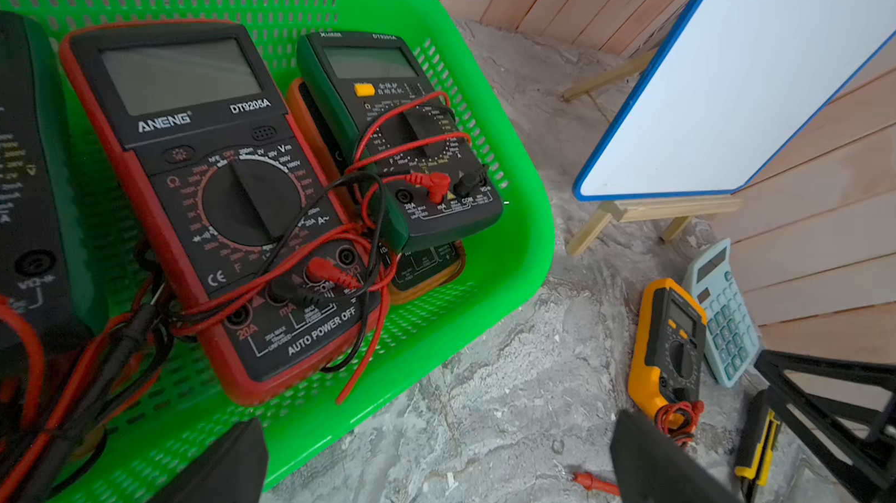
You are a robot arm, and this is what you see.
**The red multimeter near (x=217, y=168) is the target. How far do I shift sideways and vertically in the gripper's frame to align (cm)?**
left: 10.7; up: 2.8

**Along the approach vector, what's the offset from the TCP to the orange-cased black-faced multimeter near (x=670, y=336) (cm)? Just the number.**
22.6

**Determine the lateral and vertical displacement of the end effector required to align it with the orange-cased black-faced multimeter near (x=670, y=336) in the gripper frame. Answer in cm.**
right: 23.8; down: 18.2

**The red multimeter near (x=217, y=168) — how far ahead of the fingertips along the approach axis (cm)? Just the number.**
10.9

